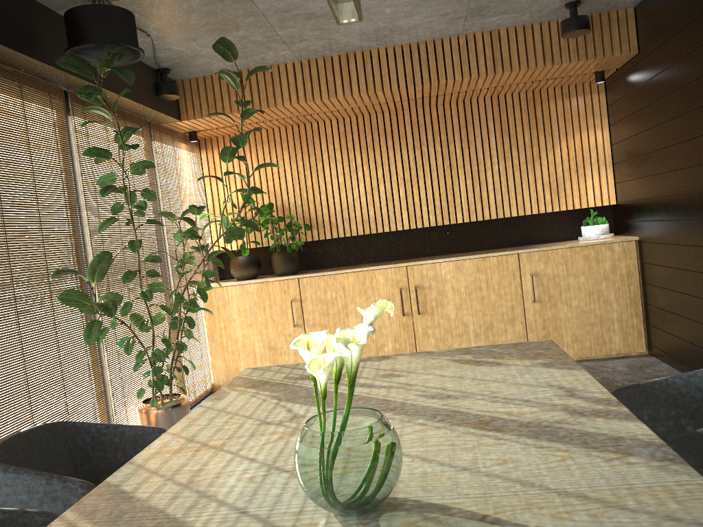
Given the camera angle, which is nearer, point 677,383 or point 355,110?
point 677,383

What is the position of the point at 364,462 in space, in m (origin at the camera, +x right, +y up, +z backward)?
(0.03, -0.49, -1.51)

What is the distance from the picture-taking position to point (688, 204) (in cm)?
515

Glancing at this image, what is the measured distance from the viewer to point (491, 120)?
282 inches

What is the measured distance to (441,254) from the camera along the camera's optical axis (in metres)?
7.52

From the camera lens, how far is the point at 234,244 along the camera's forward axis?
25.0 ft

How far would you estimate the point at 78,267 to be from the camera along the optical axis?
4.70 meters

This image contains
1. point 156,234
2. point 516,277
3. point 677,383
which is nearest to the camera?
point 677,383

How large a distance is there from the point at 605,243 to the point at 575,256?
0.34 metres

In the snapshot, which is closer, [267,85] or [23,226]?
[23,226]

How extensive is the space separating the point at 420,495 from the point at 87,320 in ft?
12.5

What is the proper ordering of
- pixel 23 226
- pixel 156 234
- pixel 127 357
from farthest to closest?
pixel 156 234
pixel 127 357
pixel 23 226

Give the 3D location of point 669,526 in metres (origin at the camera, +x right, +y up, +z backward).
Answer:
(0.71, -0.59, -1.36)

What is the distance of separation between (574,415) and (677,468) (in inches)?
20.6

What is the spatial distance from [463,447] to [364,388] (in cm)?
96

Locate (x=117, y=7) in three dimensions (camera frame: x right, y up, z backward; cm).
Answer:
(-154, 168, -399)

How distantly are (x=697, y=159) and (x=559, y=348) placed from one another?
2683mm

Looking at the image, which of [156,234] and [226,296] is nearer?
[156,234]

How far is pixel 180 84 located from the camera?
6416 millimetres

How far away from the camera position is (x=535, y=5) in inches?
214

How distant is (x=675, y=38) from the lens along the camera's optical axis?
16.5 feet

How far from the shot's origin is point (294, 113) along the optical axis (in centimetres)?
673

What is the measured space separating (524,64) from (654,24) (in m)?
1.16
